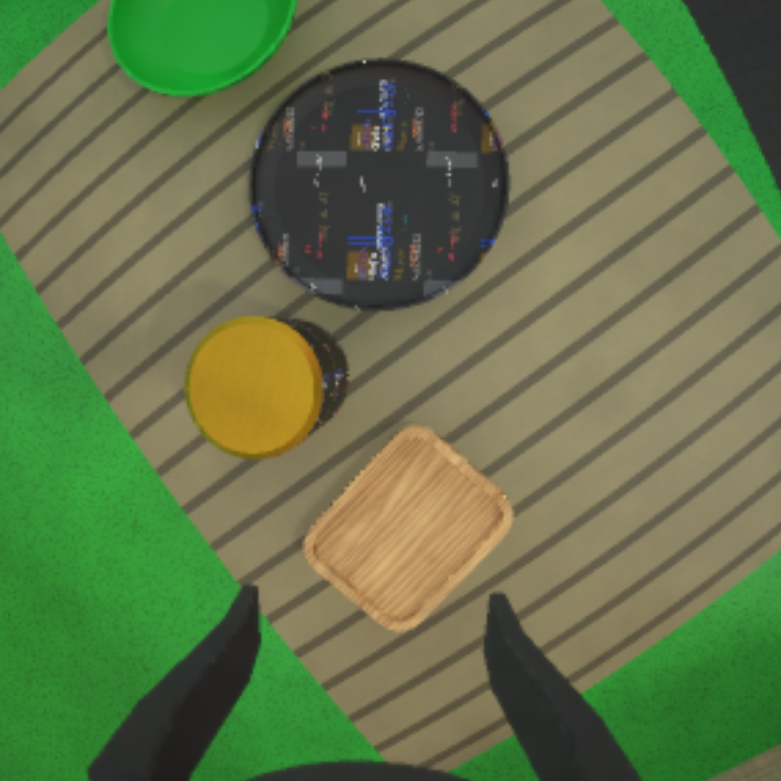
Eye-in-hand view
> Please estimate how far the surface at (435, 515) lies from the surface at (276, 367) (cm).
17 cm
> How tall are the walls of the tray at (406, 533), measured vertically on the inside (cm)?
1 cm
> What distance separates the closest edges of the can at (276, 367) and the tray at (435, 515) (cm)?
4 cm
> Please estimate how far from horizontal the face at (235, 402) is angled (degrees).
0 degrees
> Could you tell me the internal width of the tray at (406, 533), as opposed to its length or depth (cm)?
8 cm
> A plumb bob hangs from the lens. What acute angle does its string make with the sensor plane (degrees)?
84 degrees
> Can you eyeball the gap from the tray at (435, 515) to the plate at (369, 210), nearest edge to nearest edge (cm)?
7 cm
